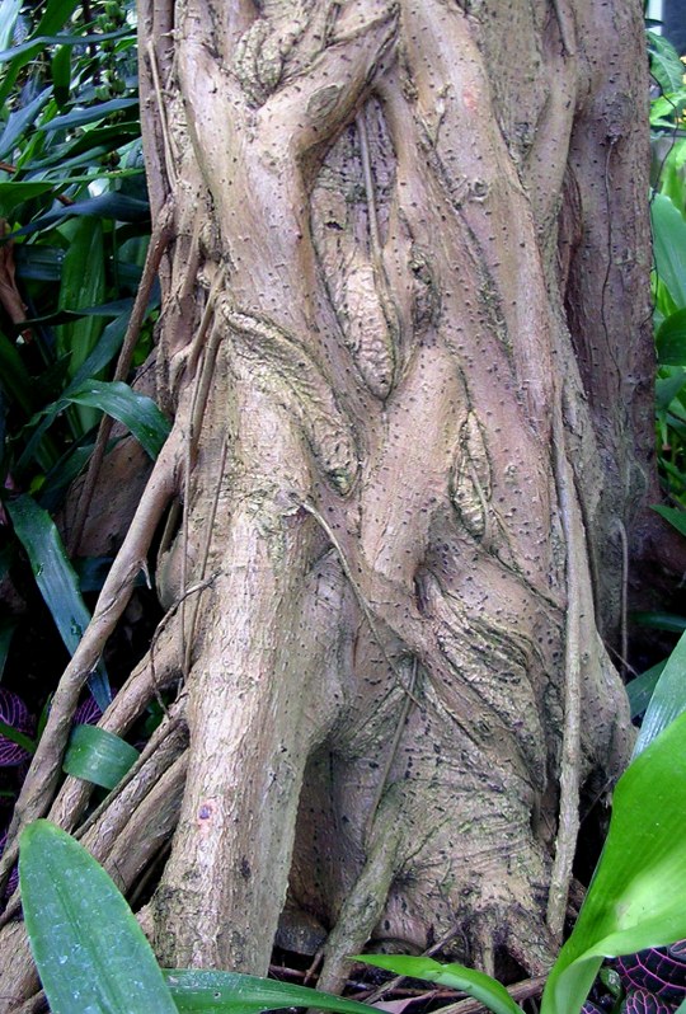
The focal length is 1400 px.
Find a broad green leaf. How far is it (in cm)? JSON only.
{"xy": [55, 581], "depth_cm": 127.4}
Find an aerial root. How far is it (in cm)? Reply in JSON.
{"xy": [363, 899], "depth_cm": 105.8}
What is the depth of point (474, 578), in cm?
109.3
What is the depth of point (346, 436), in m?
1.074
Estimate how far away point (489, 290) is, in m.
1.081
